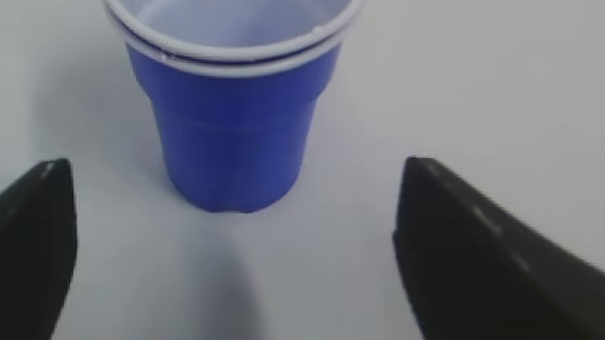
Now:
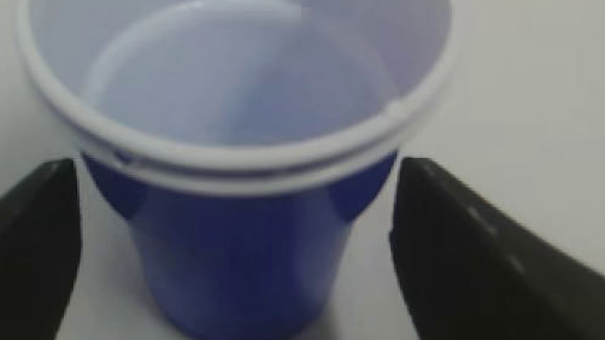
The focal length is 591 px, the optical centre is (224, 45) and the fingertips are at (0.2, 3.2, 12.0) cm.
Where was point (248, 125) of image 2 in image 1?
[239, 44]
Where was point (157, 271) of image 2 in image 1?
[175, 146]
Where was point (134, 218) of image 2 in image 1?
[163, 102]
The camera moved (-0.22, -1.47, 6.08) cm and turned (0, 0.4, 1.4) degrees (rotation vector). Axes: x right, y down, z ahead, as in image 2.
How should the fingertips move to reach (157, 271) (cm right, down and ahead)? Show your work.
Same point in image 1: (175, 146)
Lens distortion: small
Without the rotation = (175, 146) rotated by (0, -0.4, -1.4) degrees = (173, 147)
Parallax in y = 147 - 271 = -124 px
Pixels from centre = 147 - 45 = 102 px
Depth = (focal length · move down - pixels from centre · move ahead) / parallax = (591 · (-1.47) - 102 · 6.08) / (-124) = (-868.77 - 620.16) / (-124) = -1488.93 / (-124) = 12.0 cm
Right of the camera = (x - centre x) · depth / focal length = (157 - 224) · 12.0 / 591 = -1.4 cm
Down from the camera = (y - centre y) · depth / focal length = (271 - 45) · 12.0 / 591 = 4.6 cm
From the fingertips = (right, down, depth) - fingertips = (-1.4, 4.6, 12.0) - (0.2, 3.2, 12.0) = (-1.6, 1.4, 0.0) cm
Between the fingers? maybe
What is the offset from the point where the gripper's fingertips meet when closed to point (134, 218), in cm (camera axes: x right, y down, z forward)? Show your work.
Same point in image 1: (163, 102)
Lens distortion: small
Without the rotation = (163, 102) rotated by (0, -0.4, -1.4) degrees = (160, 104)
Parallax in y = 104 - 218 = -114 px
Pixels from centre = 104 - 45 = 59 px
Depth = (focal length · move down - pixels from centre · move ahead) / parallax = (591 · (-1.47) - 59 · 6.08) / (-114) = (-868.77 - 358.72) / (-114) = -1227.49 / (-114) = 10.8 cm
Right of the camera = (x - centre x) · depth / focal length = (134 - 224) · 10.8 / 591 = -1.6 cm
Down from the camera = (y - centre y) · depth / focal length = (218 - 45) · 10.8 / 591 = 3.2 cm
From the fingertips = (right, down, depth) - fingertips = (-1.6, 3.2, 10.8) - (0.2, 3.2, 12.0) = (-1.8, 0.0, -1.2) cm
Between the fingers? yes
